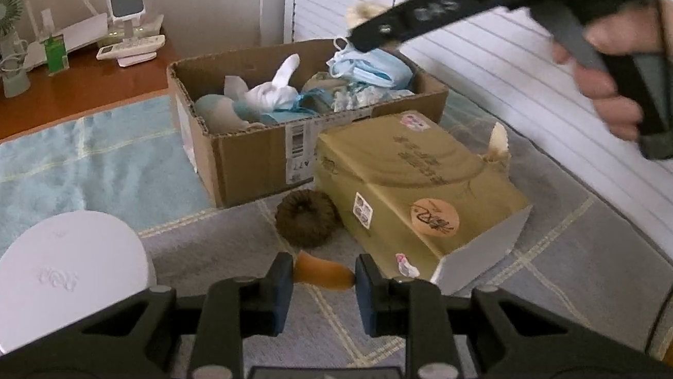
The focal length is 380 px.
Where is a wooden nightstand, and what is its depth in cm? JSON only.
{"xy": [90, 86], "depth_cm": 55.5}
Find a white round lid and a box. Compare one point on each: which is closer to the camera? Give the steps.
White round lid: pixel (76, 263), depth ≈ 15.8 cm
Box: pixel (408, 191), depth ≈ 23.0 cm
Depths: 15.8 < 23.0
Closer to the camera: white round lid
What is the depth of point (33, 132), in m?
0.35
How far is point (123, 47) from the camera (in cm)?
62.2
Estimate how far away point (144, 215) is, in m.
0.28
